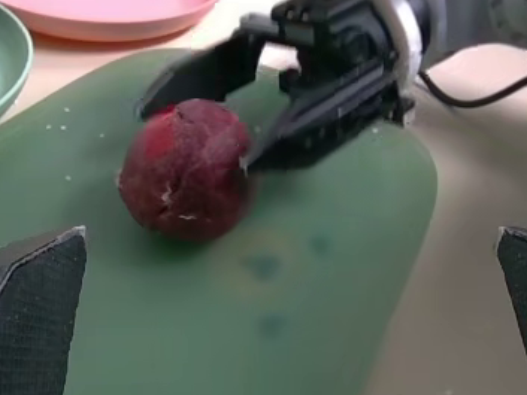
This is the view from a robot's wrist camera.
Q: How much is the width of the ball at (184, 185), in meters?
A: I'd estimate 0.048 meters.
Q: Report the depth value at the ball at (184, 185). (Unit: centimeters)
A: Roughly 22.3 centimeters.
